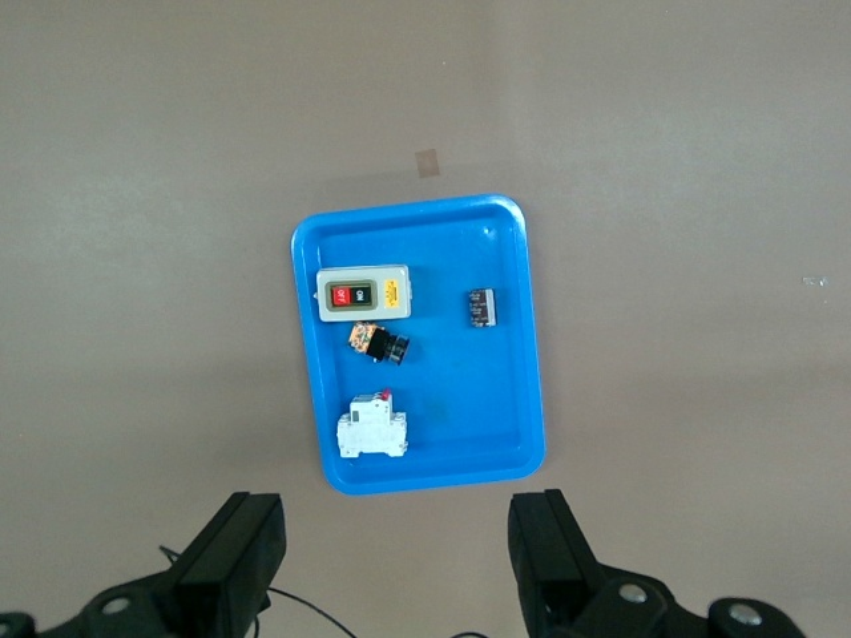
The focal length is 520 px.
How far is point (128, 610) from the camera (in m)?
0.135
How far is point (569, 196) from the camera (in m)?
0.591
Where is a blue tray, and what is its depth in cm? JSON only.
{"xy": [466, 384], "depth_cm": 62.0}
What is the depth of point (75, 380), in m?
0.627
